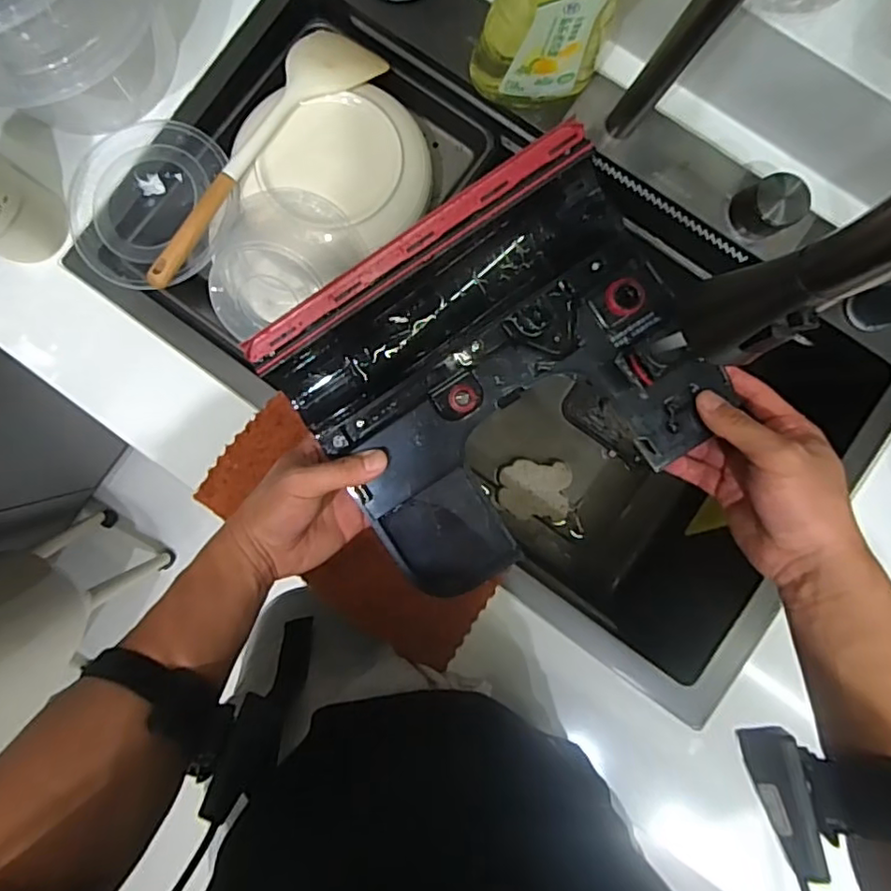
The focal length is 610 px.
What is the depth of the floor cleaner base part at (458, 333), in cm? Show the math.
Endpoints: (325, 456), (638, 244)
Actual size ~ 26.6 cm
Apparent size = sqrt((638 - 325)**2 + (456 - 244)**2) = 378 px
Distance = focal length * actual size / apparent size = 610 * 26.6 / 378 = 42.9 cm
